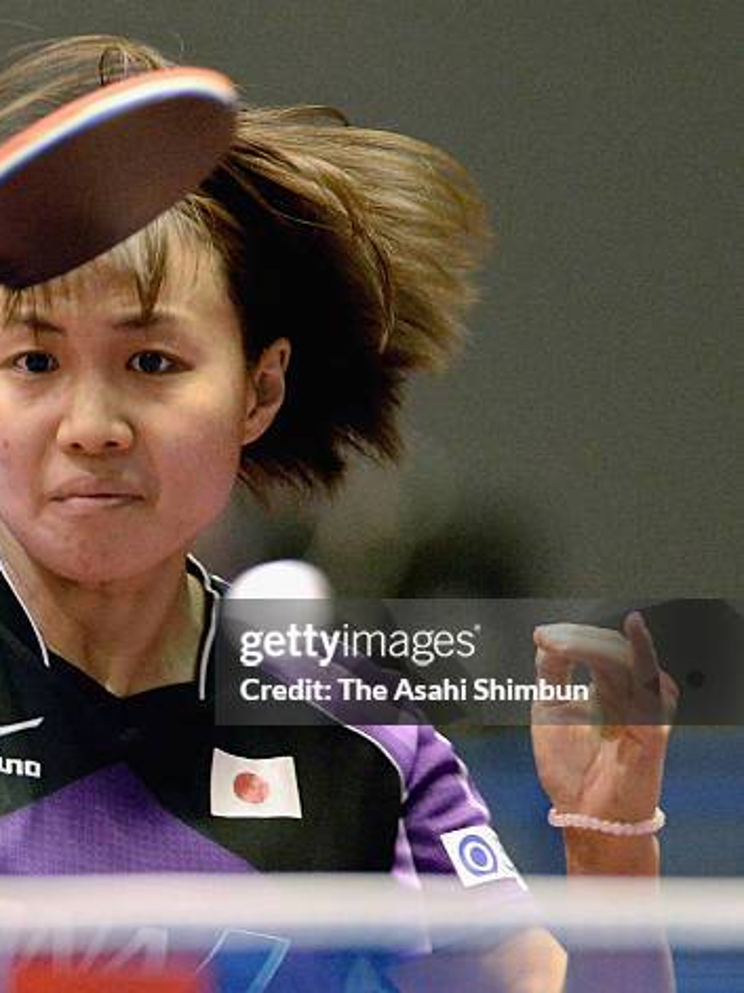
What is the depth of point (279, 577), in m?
5.96
